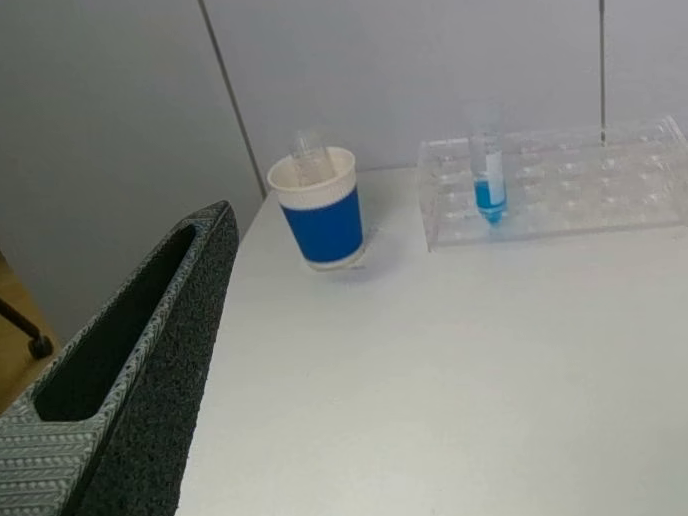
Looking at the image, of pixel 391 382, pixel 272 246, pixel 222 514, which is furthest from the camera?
pixel 272 246

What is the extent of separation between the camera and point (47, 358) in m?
1.95

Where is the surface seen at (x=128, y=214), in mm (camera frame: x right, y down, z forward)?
(-291, -61, 945)

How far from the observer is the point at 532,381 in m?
0.43

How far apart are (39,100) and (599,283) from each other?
70.6 centimetres

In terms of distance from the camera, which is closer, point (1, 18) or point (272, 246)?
point (272, 246)

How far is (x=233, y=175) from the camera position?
0.86m

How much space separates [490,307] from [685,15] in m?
0.37

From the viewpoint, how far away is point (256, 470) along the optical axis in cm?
43.5

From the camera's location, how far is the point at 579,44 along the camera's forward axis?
63.2 cm

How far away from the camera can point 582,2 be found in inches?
23.86

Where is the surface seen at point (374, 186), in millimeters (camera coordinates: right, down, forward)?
(37, -81, 731)

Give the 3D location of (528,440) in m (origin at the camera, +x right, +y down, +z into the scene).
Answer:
(0.116, 0.114, 0.394)

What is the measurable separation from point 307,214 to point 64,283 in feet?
2.09

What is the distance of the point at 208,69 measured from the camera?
0.76 metres

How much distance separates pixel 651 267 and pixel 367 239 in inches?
10.51

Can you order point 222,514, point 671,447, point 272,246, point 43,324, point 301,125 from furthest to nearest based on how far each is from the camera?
point 43,324 > point 301,125 > point 272,246 > point 222,514 > point 671,447

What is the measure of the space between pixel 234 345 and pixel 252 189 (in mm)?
358

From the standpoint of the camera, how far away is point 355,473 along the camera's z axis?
1.350ft

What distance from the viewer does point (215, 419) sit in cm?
48.3

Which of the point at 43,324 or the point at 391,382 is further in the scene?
the point at 43,324

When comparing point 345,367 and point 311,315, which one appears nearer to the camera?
point 345,367
